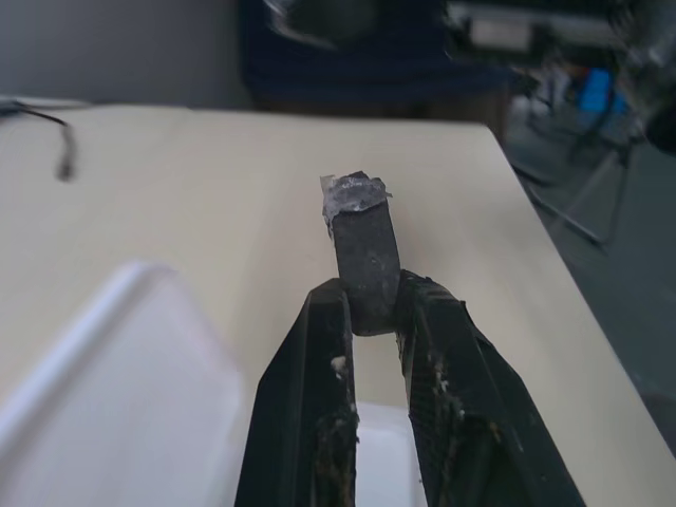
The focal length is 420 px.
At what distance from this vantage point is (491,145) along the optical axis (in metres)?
0.51

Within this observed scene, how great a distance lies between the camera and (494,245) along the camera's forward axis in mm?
338

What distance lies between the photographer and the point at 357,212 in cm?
10.0

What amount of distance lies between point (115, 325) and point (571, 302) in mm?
277

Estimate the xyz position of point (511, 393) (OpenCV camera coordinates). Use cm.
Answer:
(2.6, 2.1, 6.3)

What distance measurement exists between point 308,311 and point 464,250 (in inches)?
10.78

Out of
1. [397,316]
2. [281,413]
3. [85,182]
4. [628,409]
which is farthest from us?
[85,182]

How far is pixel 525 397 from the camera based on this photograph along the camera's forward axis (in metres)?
0.06

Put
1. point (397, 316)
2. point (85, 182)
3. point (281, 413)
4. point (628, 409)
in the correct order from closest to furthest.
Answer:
point (281, 413) < point (397, 316) < point (628, 409) < point (85, 182)

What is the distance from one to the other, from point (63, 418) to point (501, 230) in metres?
0.33

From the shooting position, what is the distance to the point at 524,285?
0.984ft

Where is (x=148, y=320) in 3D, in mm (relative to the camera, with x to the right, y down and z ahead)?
(-70, 24, 155)

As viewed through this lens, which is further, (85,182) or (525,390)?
(85,182)

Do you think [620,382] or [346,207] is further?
[620,382]

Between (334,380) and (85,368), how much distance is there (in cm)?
9.9

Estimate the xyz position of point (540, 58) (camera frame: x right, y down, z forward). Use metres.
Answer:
(0.063, -0.063, 0.132)

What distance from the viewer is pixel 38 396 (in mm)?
110

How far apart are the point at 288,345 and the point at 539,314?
250 millimetres

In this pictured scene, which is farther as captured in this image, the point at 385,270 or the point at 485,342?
the point at 385,270

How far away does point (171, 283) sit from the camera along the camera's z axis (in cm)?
16.9

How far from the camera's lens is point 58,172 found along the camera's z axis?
1.411 ft

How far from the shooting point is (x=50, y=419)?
11.3 cm

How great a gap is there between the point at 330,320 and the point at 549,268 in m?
0.29
